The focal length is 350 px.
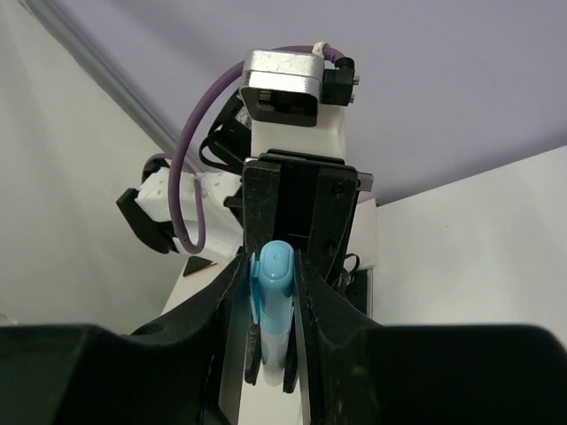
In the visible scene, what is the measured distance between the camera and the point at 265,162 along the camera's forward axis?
8.10 inches

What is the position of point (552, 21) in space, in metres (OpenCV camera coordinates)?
(0.355, -0.257, 0.462)

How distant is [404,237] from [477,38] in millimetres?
317

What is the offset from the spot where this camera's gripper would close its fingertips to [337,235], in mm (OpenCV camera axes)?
(35, -8, 55)

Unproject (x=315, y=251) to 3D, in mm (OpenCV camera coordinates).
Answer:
(18, 22, 208)

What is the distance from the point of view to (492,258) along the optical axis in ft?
1.58

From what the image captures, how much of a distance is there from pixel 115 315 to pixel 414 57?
1371 mm

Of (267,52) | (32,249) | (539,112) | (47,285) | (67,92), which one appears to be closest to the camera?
(267,52)

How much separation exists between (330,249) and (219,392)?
135mm

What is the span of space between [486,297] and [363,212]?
0.978 feet

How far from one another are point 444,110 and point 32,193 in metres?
1.02

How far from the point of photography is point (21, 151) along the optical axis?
32.56 inches

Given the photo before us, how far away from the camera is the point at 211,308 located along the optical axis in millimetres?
87

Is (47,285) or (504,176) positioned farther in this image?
(47,285)

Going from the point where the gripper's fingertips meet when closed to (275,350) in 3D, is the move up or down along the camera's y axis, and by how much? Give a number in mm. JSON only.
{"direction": "down", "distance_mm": 45}

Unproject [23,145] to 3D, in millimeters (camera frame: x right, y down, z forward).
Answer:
(-615, -163, 813)

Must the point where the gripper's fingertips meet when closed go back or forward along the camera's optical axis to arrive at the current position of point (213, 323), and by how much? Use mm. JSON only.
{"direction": "back", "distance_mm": 70}

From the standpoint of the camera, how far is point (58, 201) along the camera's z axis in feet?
3.08

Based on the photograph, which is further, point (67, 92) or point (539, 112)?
point (67, 92)

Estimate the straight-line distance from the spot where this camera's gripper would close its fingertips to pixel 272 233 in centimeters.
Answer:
6.1

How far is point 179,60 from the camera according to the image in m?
0.61

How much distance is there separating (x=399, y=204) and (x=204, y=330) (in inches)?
25.11

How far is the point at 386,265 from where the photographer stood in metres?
0.58

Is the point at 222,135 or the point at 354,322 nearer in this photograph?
the point at 354,322

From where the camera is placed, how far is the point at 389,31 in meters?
0.51

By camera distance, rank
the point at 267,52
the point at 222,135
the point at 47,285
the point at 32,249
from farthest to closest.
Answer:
the point at 47,285
the point at 32,249
the point at 222,135
the point at 267,52

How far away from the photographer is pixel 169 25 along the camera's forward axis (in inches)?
22.21
